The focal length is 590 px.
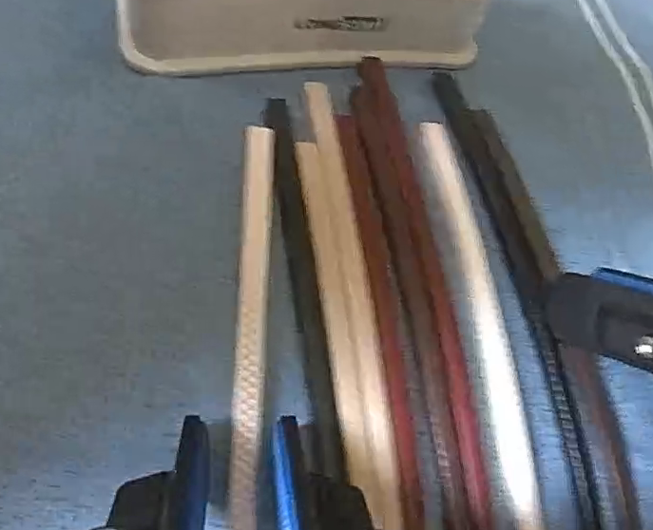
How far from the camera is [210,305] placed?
0.478ft

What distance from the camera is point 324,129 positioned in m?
0.184

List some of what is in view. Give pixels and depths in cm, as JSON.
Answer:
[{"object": "white chopstick", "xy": [253, 287], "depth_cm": 15.0}, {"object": "table", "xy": [623, 135], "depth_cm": 22.7}, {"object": "chopsticks", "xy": [377, 268], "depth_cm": 16.0}]

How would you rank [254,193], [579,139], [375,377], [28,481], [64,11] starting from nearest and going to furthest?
[28,481]
[375,377]
[254,193]
[64,11]
[579,139]

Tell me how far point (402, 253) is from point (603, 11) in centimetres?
22.0

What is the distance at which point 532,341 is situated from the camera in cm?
16.3

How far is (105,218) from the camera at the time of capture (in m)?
0.150

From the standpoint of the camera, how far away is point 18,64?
16.9cm

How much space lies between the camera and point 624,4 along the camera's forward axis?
0.287m

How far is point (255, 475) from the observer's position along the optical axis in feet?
0.414

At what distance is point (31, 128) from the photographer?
0.159m

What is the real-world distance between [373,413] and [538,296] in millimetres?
66

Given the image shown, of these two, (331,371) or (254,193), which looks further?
(254,193)

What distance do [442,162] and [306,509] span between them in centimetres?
13.2

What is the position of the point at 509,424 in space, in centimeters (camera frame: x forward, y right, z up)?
(14.5, 4.9, -4.1)

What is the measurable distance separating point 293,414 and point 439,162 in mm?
99

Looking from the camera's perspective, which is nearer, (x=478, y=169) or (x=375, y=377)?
(x=375, y=377)

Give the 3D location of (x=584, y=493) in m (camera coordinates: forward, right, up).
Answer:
(0.139, 0.072, -0.060)
